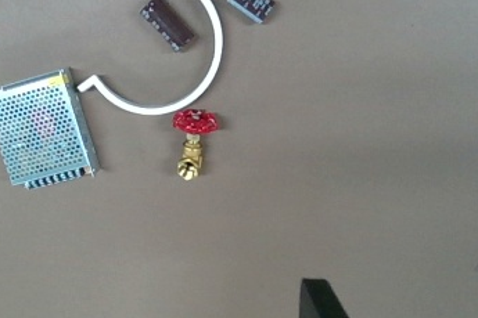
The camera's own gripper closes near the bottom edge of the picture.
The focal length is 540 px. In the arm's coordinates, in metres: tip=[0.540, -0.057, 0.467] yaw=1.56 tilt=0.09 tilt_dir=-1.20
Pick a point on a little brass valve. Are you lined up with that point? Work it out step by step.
Little brass valve: at (193, 120)
Spot straight below the gripper: (199, 111)
Offset right in the image: about -0.007 m
Offset up in the image: about -0.008 m
Image right, in the arm's axes = (cos(yaw), sin(yaw)) = (cos(1.56), sin(1.56)) = (0.011, 1.000)
Image up, in the arm's axes = (-sin(yaw), cos(yaw)) = (-1.000, 0.011)
Move = offset right * image right + offset up * image up = -0.007 * (0.011, 1.000) + (-0.008) * (-1.000, 0.011) = (0.008, -0.007) m
Target = tip + move = (0.540, -0.057) + (0.008, -0.007) = (0.548, -0.064) m
Length of the move = sqrt(0.008^2 + (-0.007)^2) = 0.011 m
Lined up (within 0.02 m)? 0.011 < 0.02, so yes
